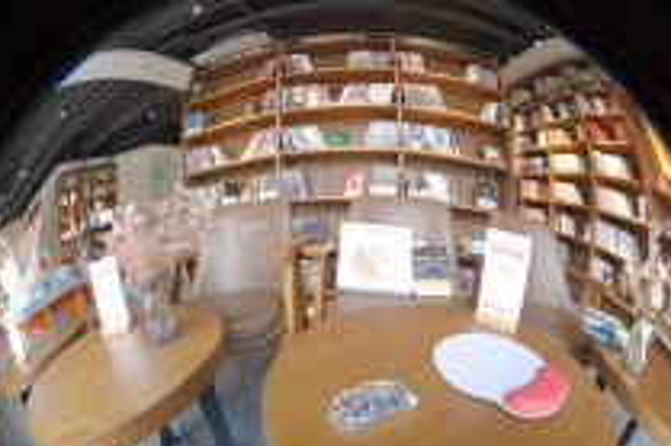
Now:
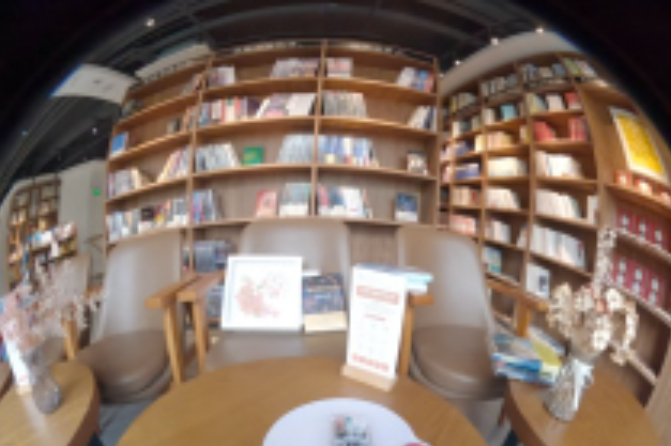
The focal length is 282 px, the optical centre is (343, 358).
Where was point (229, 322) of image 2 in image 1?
[344, 282]
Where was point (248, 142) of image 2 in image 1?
[332, 126]
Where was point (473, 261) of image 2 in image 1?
[553, 247]
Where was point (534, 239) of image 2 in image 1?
[597, 233]
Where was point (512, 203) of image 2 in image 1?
[576, 198]
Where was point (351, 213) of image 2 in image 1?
[438, 196]
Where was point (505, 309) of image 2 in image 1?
[575, 297]
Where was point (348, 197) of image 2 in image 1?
[433, 182]
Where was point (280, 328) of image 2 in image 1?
[393, 291]
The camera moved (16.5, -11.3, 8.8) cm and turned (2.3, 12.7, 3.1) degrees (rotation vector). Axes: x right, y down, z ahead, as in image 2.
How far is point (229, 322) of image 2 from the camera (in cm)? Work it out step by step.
Same point in image 1: (344, 282)
Lens distortion: too large to triangulate
Depth ≈ 95.5 cm
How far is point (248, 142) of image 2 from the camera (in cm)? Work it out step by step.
Same point in image 1: (332, 126)
Lens distortion: too large to triangulate
Depth ≈ 155.0 cm
